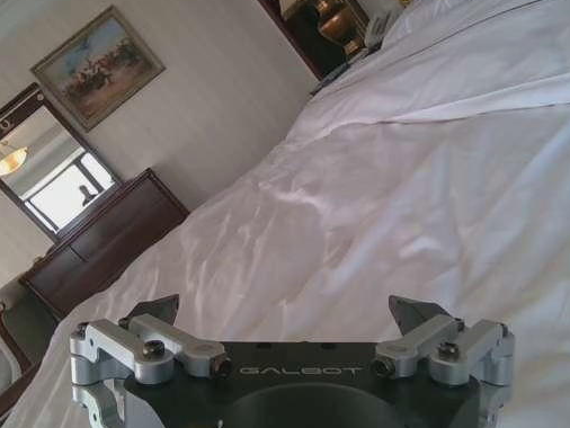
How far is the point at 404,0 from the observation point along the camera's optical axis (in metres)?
2.240

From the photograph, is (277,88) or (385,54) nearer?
(385,54)

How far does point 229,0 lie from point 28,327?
9.393ft

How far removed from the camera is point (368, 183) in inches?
27.28

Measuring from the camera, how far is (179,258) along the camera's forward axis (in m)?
1.189

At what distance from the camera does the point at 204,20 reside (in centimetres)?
347.1

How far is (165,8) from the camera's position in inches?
133.15

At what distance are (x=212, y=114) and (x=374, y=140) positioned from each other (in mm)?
2935

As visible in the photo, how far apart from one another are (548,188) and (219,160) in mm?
3348

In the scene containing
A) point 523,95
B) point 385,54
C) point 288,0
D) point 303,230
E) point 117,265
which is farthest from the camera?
point 117,265

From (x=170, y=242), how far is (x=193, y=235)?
0.633 feet

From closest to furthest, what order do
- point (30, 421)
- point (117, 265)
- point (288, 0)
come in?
point (30, 421) < point (288, 0) < point (117, 265)

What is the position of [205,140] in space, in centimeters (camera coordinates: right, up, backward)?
(-65.0, 60.4, -358.4)

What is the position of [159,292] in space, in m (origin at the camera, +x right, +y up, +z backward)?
(-0.286, -0.179, -0.998)

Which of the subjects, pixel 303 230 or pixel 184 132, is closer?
pixel 303 230

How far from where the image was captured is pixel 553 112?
489 mm

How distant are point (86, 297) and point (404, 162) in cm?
289.8

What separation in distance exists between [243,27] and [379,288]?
3.512 meters

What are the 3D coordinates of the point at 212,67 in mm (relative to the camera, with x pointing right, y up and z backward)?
(-589, 1193, -3529)

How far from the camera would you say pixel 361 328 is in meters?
0.428

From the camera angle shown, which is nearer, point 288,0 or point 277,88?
point 288,0

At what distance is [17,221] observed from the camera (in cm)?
325.7

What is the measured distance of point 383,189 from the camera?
2.098 ft
